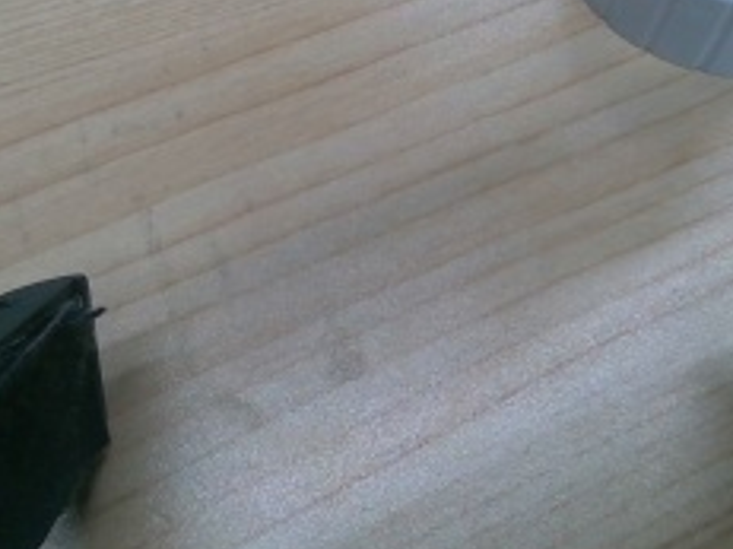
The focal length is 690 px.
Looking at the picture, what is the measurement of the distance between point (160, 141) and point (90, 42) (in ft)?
0.090

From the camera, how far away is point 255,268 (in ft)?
0.348

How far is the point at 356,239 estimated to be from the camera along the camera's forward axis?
0.355 feet

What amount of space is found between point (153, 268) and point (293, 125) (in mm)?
34

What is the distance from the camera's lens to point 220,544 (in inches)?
3.52

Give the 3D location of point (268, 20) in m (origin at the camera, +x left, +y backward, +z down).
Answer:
(0.019, -0.128, -0.048)

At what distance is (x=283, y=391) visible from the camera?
0.321 ft

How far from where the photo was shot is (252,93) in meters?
0.121

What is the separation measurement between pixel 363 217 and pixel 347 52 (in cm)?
3.5

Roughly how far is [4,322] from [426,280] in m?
0.058

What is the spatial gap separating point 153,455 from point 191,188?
0.140 ft

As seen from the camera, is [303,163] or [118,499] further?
[303,163]

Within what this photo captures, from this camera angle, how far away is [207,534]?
9.0cm

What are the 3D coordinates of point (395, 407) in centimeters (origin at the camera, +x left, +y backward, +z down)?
(-0.4, -9.7, 1.9)

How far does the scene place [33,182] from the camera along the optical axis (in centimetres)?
11.3

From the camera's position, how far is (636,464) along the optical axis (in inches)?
3.68

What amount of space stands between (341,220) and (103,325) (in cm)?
3.9

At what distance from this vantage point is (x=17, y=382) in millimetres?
69

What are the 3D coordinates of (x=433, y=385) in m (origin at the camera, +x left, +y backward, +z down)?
(-0.009, -0.098, 0.016)

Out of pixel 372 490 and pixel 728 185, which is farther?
pixel 728 185

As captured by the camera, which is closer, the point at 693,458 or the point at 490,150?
the point at 693,458
